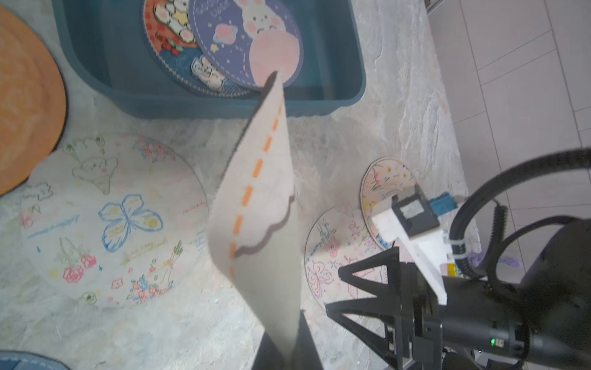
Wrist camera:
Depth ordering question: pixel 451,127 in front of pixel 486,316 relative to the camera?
no
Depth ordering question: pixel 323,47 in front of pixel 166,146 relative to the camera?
no
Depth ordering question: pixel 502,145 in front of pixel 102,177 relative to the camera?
no
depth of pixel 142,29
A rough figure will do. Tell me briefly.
It's roughly 26 cm from the lens.
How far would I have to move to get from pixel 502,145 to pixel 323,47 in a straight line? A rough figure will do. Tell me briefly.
About 48 cm, straight-line.
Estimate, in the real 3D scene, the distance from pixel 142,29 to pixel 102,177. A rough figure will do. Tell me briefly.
Straight line: 18 cm.
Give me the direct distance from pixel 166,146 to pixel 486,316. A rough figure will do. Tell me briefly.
Around 36 cm.
